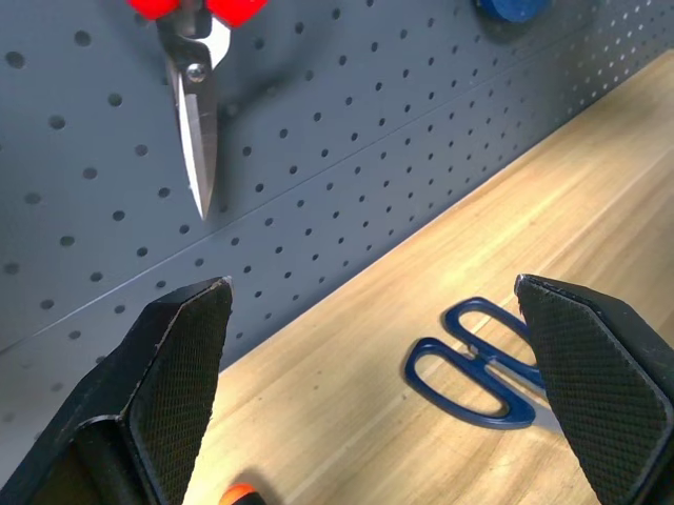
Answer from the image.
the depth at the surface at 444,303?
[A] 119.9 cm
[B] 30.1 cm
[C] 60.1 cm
B
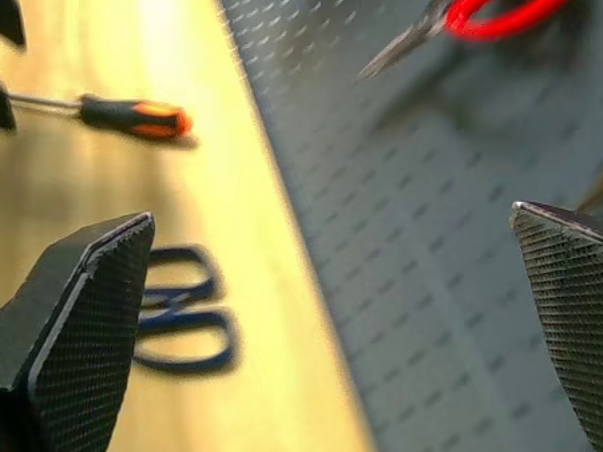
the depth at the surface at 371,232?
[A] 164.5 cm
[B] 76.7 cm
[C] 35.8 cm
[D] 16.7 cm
C
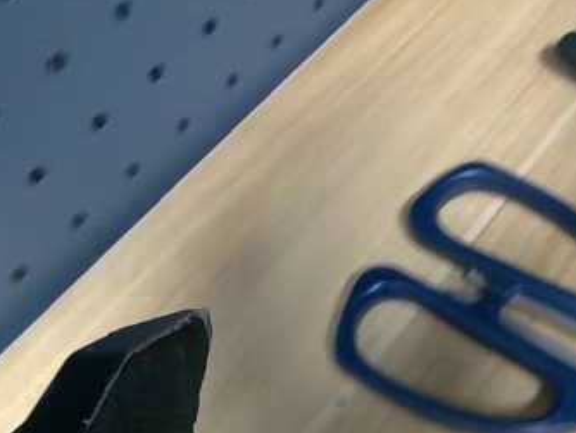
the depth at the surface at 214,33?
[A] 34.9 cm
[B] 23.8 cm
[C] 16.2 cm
B
